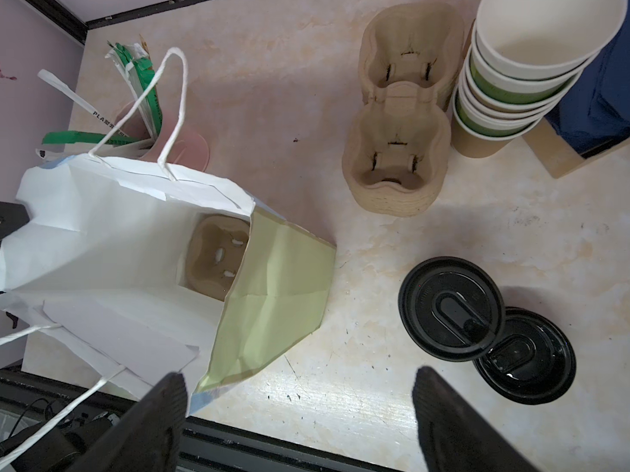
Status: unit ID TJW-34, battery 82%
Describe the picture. A wrist or gripper camera looks down at a pale table holding an open paper bag with a cardboard carrier inside, another cup carrier, stacked paper cups, two black lids and a pink container of wrapped items.
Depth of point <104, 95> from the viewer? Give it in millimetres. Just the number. 581
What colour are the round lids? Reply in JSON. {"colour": "black"}
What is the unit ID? The unit ID is TJW-34.
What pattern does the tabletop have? The tabletop has a mottled, marble-like pattern.
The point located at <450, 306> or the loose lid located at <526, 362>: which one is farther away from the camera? loose lid
